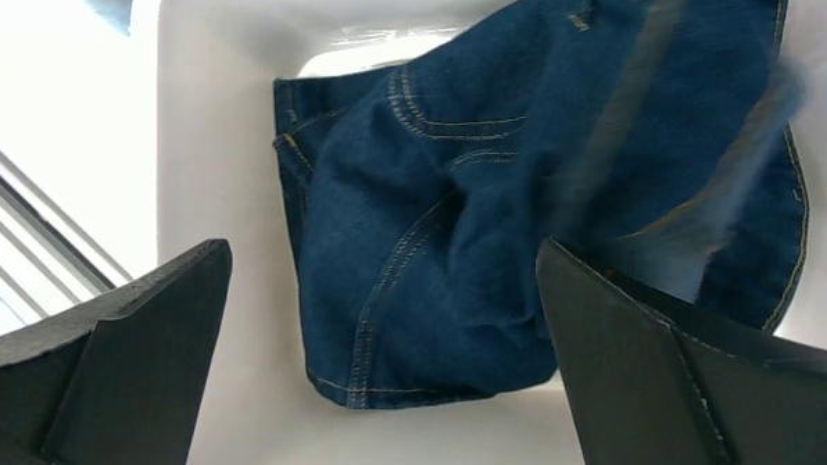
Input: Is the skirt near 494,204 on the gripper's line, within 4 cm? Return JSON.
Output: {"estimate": false}
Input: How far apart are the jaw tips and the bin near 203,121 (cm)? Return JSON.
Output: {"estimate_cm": 17.4}
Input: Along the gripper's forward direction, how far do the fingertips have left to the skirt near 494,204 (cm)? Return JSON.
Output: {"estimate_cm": 7.1}
